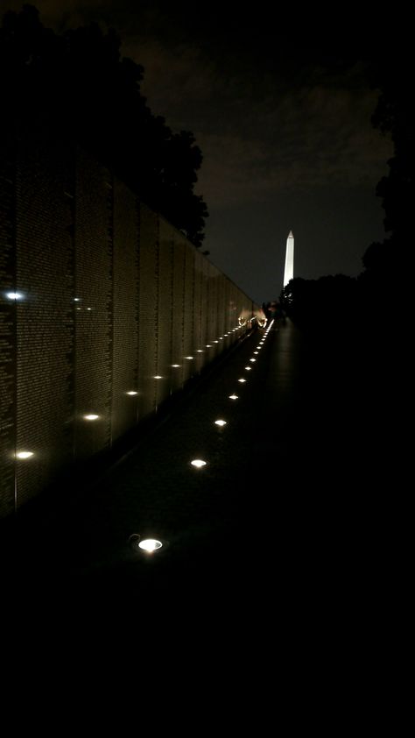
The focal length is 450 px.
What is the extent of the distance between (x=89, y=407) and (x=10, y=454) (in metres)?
2.09

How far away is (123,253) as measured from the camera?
26.6ft

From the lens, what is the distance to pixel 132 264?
869 cm

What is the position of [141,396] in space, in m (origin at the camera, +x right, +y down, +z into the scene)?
(-1.40, 0.59, 9.62)

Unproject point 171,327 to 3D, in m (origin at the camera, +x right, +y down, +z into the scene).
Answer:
(-0.99, -1.13, 12.29)

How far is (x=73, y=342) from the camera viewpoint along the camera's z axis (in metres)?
6.16

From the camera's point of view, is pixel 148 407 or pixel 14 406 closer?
pixel 14 406

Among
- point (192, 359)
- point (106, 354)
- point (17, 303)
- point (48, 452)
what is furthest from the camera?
point (192, 359)

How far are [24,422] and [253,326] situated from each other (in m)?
47.9

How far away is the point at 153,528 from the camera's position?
200 inches

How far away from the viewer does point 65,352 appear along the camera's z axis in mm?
5953

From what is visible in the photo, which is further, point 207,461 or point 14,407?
point 207,461

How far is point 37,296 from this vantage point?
5.16 m

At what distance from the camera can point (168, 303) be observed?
39.0 ft

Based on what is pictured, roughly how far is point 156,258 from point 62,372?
209 inches

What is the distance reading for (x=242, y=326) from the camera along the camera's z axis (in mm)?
38688

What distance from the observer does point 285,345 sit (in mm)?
30797

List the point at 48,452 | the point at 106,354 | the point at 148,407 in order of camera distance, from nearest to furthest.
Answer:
1. the point at 48,452
2. the point at 106,354
3. the point at 148,407

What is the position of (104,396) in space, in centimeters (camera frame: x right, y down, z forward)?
(-168, 45, 740)

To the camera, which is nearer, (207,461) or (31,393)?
(31,393)

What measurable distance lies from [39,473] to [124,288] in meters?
3.91

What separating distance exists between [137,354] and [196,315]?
24.6 feet

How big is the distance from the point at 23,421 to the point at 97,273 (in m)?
2.78
